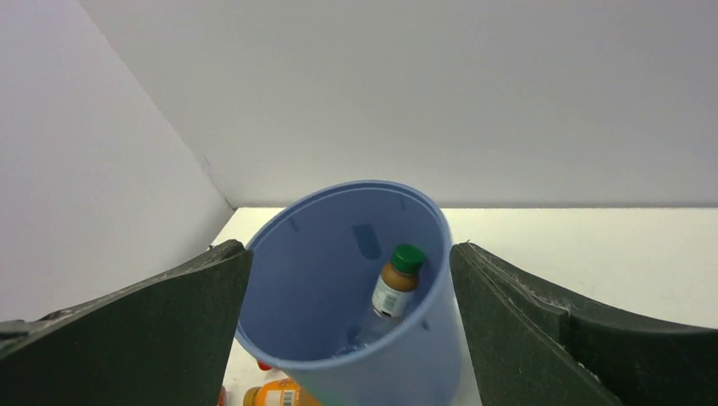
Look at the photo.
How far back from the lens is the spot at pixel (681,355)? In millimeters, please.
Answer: The z-distance from the camera to the spot at pixel (681,355) is 47 millimeters.
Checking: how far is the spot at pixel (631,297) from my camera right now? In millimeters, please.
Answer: The camera is separated from the spot at pixel (631,297) by 524 millimeters.
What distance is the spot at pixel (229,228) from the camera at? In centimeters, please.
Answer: In camera coordinates, the spot at pixel (229,228) has a depth of 97.4 centimeters.
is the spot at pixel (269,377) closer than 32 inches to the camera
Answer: Yes
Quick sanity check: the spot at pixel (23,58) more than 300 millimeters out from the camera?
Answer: Yes
